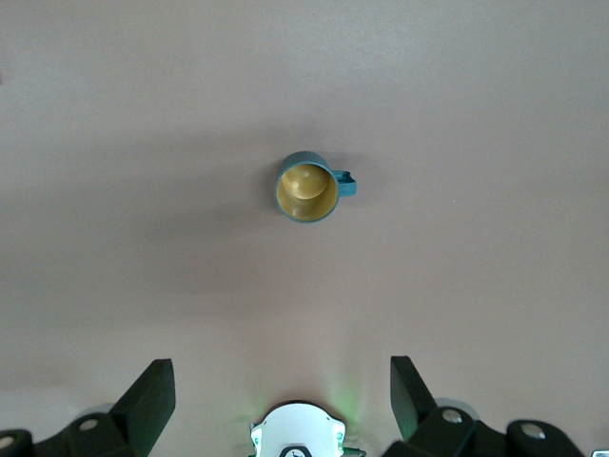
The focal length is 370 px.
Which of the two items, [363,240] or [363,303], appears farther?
[363,303]

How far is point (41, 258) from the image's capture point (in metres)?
0.600

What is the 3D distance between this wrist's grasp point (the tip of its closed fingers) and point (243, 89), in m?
0.438

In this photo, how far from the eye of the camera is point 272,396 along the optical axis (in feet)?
2.364

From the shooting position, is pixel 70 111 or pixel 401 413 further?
pixel 70 111

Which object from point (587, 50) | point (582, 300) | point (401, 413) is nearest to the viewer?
point (401, 413)

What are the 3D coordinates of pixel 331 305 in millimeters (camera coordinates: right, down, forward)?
(43, 131, 644)

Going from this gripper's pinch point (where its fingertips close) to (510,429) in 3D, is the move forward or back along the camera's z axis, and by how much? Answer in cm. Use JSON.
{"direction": "back", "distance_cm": 6.6}

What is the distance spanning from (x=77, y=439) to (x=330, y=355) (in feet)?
2.044

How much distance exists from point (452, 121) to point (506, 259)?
0.257 metres

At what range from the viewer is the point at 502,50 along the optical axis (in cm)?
49.9

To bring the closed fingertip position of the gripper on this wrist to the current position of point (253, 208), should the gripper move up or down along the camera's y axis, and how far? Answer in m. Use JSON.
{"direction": "up", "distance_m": 0.094}

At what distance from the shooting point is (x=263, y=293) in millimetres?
633

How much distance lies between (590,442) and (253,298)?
78.7cm

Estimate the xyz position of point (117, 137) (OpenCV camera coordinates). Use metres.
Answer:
(-0.275, -0.134, 0.531)

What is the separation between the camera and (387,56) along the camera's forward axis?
0.499 meters

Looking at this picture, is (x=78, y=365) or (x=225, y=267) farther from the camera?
(x=78, y=365)

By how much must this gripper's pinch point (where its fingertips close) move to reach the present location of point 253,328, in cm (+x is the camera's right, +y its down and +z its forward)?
(-8.5, 11.8, 49.6)

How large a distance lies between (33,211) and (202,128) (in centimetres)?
30.3

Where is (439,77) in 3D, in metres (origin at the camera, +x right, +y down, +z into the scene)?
(0.184, -0.213, 0.510)

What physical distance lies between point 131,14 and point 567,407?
1031 millimetres

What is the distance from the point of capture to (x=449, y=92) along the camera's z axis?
518 mm

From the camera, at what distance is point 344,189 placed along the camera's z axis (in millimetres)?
496

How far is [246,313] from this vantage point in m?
0.647

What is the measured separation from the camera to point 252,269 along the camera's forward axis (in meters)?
0.616

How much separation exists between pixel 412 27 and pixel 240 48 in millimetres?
232

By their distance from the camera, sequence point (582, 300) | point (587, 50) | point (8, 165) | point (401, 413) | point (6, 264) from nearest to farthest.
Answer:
point (401, 413)
point (587, 50)
point (8, 165)
point (6, 264)
point (582, 300)
